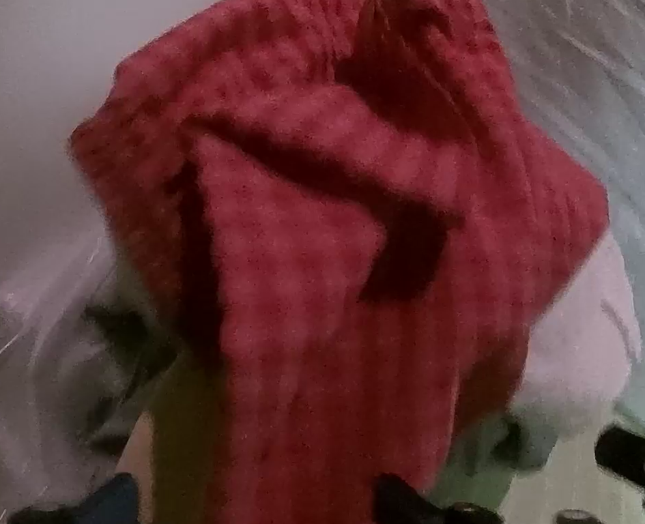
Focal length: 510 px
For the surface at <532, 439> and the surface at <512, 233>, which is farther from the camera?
surface at <532, 439>

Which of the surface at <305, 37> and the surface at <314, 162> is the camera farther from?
surface at <305, 37>

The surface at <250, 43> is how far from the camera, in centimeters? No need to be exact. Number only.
22

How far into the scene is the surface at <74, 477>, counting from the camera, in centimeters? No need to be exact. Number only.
25

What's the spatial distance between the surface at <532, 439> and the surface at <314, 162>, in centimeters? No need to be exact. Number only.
23

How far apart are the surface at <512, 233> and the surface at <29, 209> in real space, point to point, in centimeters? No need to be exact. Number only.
30

